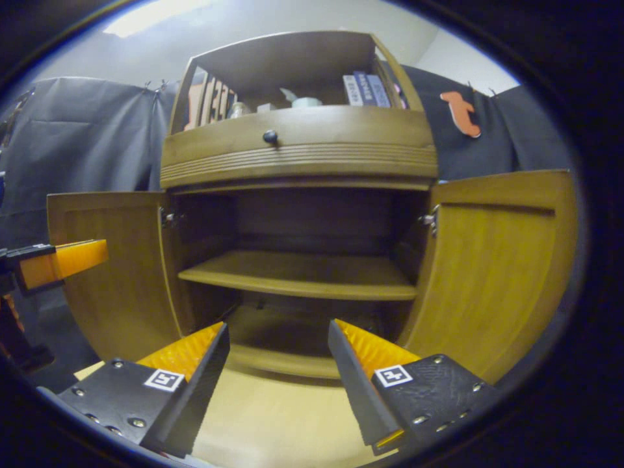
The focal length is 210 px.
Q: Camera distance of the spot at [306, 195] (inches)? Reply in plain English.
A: Relative to the camera, the spot at [306, 195] sits at a depth of 7.8 inches.
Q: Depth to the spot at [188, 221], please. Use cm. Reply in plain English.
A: Measured from the camera, the spot at [188, 221] is 13.8 centimetres away.
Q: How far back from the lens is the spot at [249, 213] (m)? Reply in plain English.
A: Measured from the camera, the spot at [249, 213] is 0.210 metres away.
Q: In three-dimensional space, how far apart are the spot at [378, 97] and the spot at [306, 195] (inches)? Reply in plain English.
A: Taking depth into account, the spot at [378, 97] and the spot at [306, 195] are 5.0 inches apart.
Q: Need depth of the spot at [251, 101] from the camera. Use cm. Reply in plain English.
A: The distance from the camera to the spot at [251, 101] is 21.5 centimetres.
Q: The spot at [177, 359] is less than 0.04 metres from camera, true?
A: no
